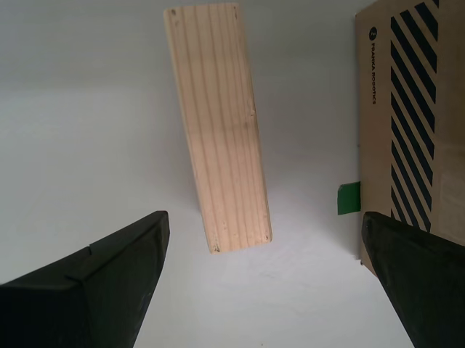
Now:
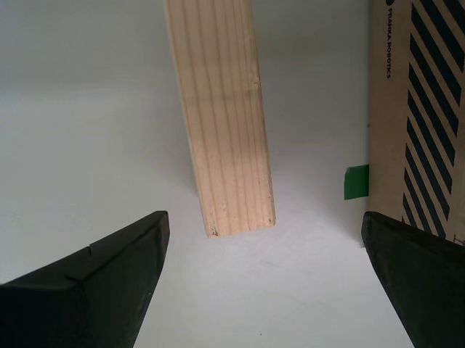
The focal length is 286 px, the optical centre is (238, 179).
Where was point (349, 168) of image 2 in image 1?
[341, 185]
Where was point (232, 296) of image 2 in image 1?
[234, 307]
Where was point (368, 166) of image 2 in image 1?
[359, 183]
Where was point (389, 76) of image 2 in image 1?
[374, 102]
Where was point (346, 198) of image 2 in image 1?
[339, 213]
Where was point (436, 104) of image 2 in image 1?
[415, 130]
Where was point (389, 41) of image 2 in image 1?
[373, 71]
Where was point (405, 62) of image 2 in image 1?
[387, 91]
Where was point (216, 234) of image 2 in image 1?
[218, 250]
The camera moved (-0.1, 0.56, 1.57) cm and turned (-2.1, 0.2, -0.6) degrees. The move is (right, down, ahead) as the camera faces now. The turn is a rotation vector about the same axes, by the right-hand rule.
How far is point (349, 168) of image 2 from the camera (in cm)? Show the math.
Match in image 1: (341, 185)
Lens distortion: small
Corrected for the turn = (341, 185) rotated by (2.1, -0.2, 0.6) degrees = (340, 176)
Shift in x = 340 - 349 = -9 px, too small to triangulate
Estimated depth ≈ 21.5 cm
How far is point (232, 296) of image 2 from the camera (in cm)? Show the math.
Match in image 1: (234, 307)
Lens distortion: small
Corrected for the turn = (234, 307) rotated by (2.1, -0.2, 0.6) degrees = (232, 295)
Shift in y = 295 - 296 = -1 px, too small to triangulate
Estimated depth ≈ 22.7 cm
